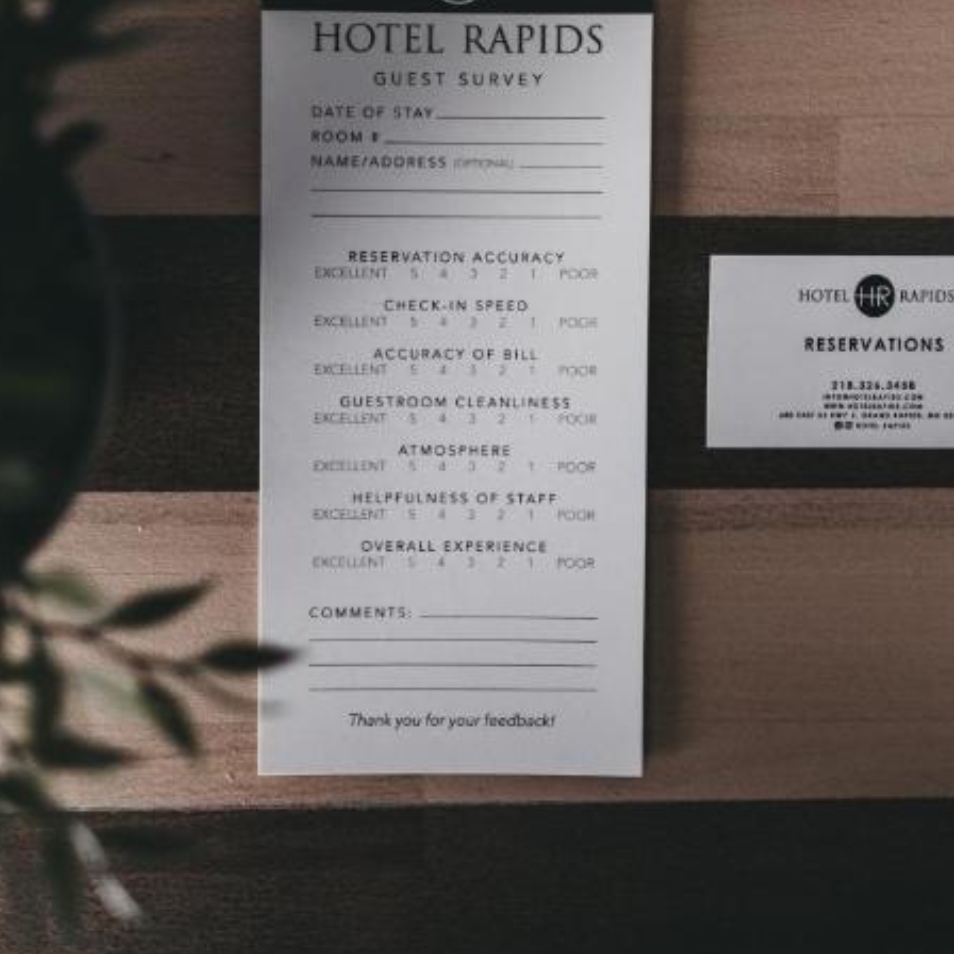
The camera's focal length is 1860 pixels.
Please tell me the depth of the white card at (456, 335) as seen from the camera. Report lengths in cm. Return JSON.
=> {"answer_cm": 49}
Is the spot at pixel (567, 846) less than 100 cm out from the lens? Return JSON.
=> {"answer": true}
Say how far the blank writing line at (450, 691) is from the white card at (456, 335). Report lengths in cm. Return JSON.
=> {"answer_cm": 9}
